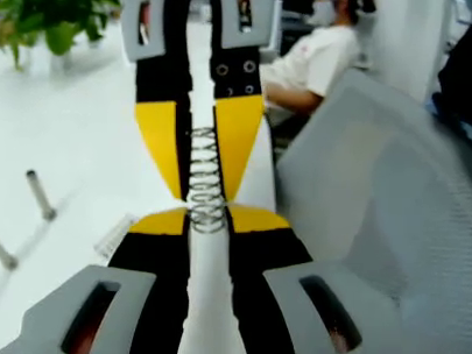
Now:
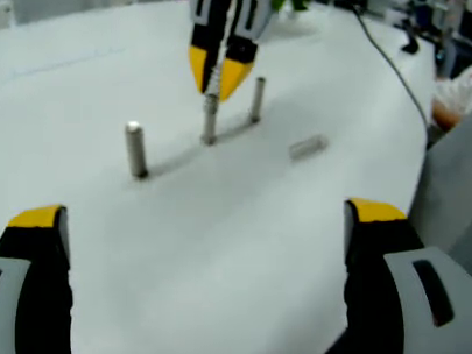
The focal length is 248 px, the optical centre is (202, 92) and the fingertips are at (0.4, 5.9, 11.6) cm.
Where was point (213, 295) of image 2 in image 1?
out of view
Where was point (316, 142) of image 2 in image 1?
[124, 228]
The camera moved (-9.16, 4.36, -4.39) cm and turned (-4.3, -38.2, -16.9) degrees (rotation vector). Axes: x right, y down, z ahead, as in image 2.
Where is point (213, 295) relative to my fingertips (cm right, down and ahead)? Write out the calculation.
In image 1: out of view, so can't triangulate
Depth ≈ 12.3 cm
Right of the camera ≈ 0.8 cm
Down from the camera ≈ 13.4 cm
From the fingertips = (right, down, depth) − fingertips = (0.8, 13.4, 12.3) − (0.4, 5.9, 11.6) = (0.4, 7.5, 0.7) cm
Would the fingertips close on that exact spot? no
